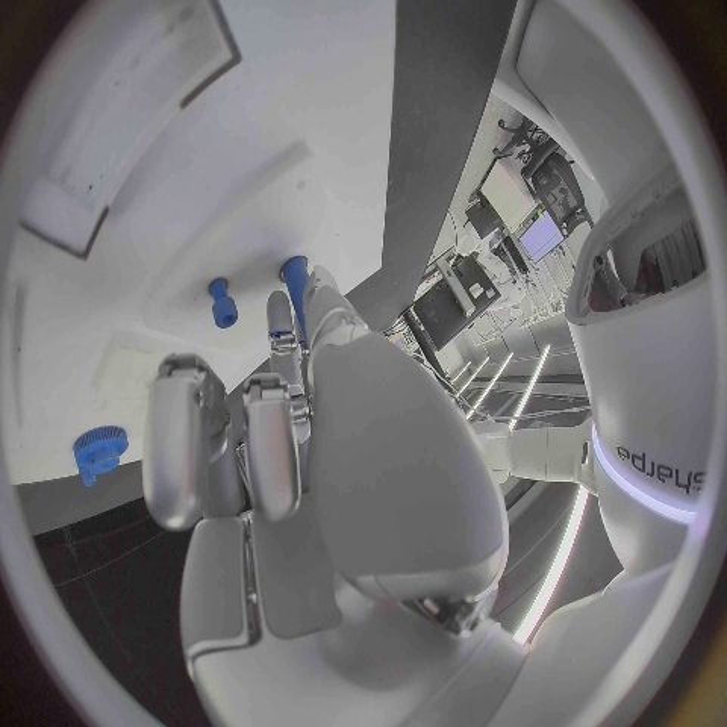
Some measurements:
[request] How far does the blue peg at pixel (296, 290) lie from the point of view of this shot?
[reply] Approximately 122 millimetres.
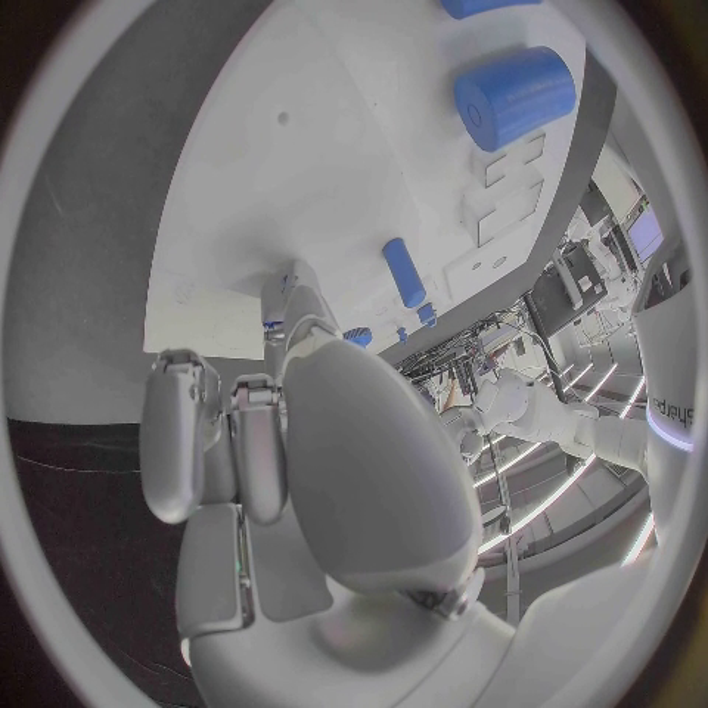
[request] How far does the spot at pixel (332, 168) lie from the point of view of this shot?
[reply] Approximately 80 millimetres.
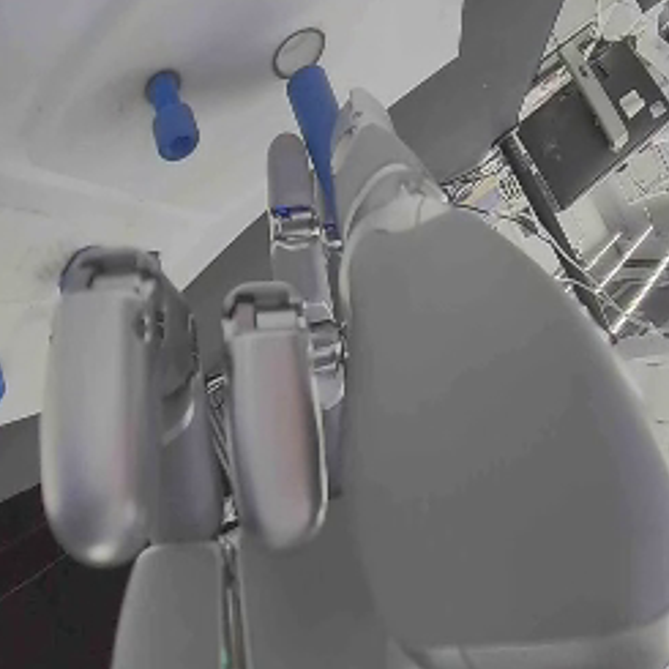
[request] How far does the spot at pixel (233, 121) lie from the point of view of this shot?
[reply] Approximately 142 millimetres.
